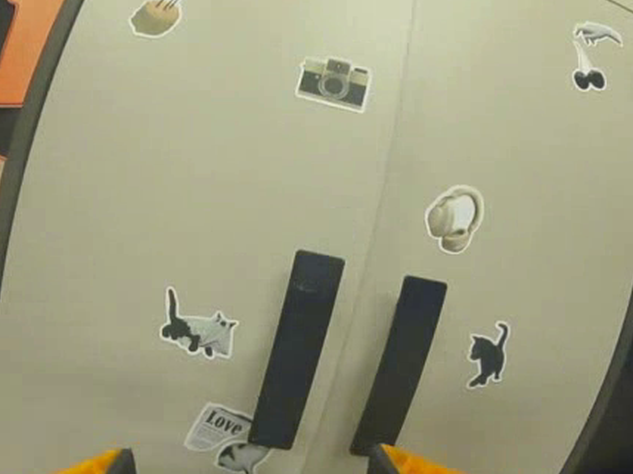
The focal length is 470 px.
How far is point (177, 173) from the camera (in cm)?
34.6
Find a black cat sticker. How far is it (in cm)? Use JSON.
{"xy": [195, 332], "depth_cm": 34.7}
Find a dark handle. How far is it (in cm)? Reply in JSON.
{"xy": [313, 269], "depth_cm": 33.2}
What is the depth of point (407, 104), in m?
0.35
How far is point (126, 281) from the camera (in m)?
0.35
